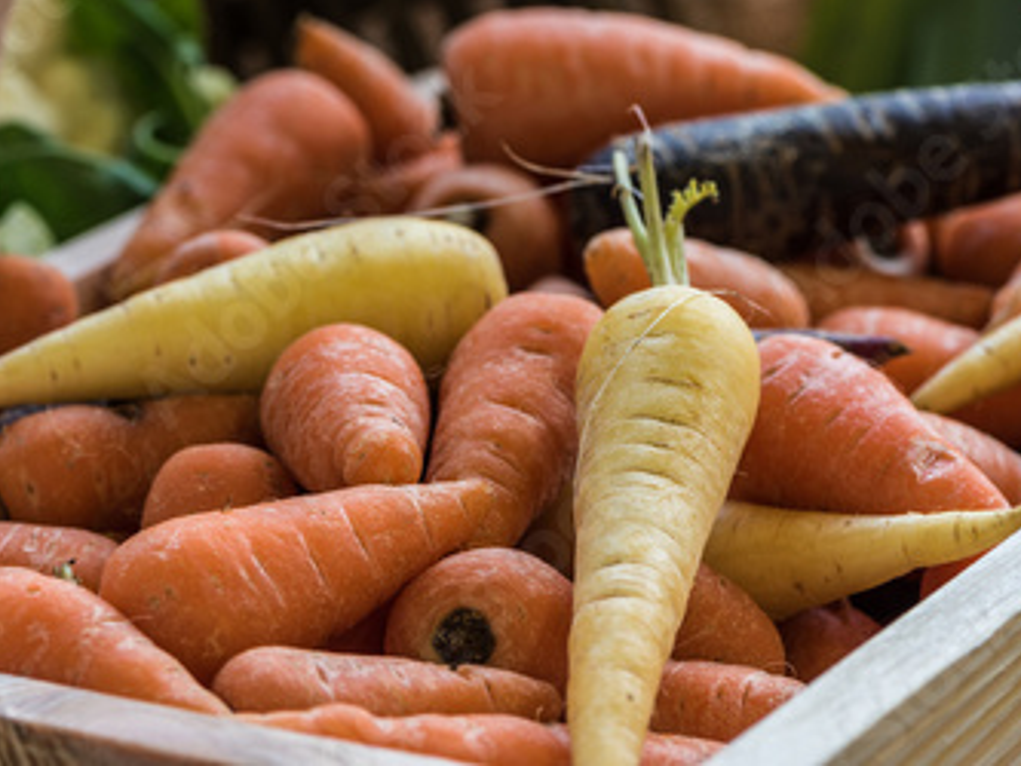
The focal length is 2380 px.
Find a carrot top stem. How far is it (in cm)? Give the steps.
Position in the image: (654, 219)
Edge pixels: (639, 136), (676, 283)
Apparent span = sqrt((676 - 639)**2 + (283 - 136)**2) = 152 px
True span ~ 3.6 cm
Depth = focal length * true span / apparent span = 2380 * 3.6 / 152 = 56.4 cm
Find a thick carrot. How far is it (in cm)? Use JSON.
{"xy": [252, 314], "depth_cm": 61.1}
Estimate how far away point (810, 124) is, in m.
0.69
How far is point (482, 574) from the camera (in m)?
0.51
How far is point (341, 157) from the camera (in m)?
0.77
